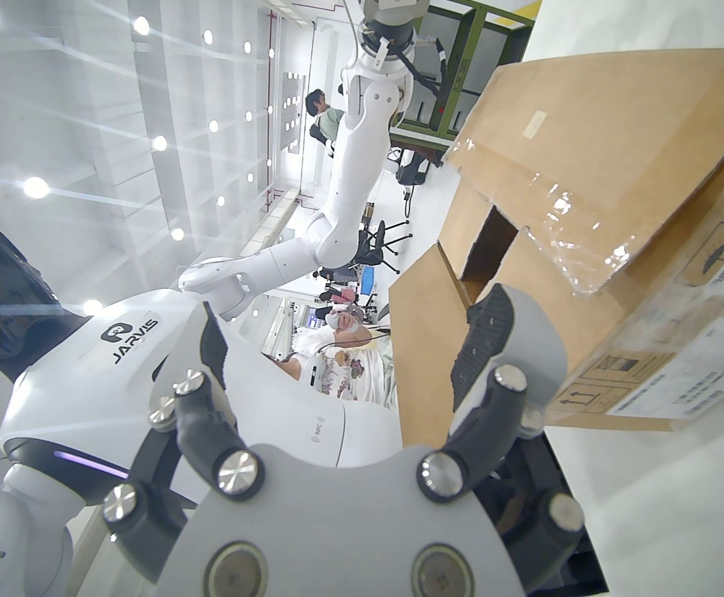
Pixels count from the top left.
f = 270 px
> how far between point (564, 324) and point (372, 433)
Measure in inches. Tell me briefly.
Roughly 13.9 inches.
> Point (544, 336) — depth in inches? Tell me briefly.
That's 3.0 inches.
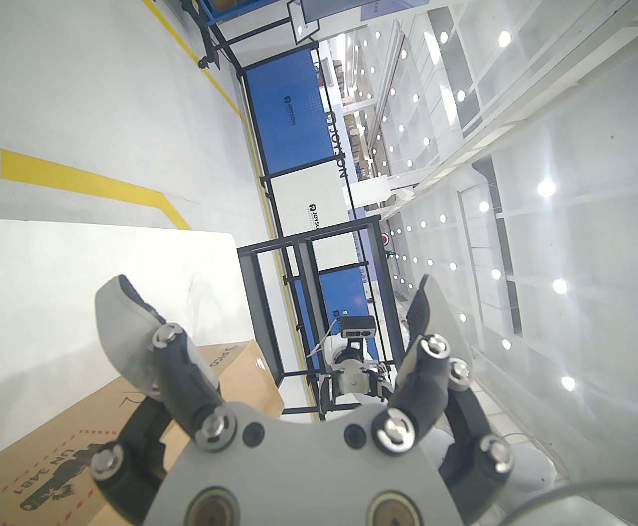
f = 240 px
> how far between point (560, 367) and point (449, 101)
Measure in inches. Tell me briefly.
Roughly 183.7 inches.
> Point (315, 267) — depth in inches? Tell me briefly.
That's 51.7 inches.
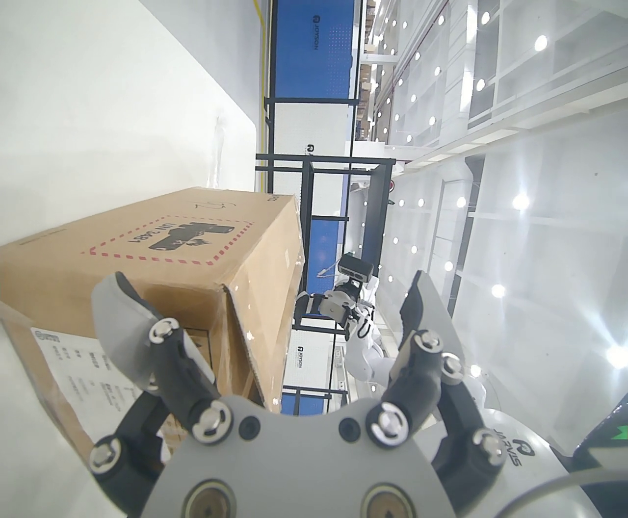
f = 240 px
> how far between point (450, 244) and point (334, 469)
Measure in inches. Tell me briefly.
Roughly 222.6 inches.
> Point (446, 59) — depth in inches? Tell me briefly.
That's 156.2 inches.
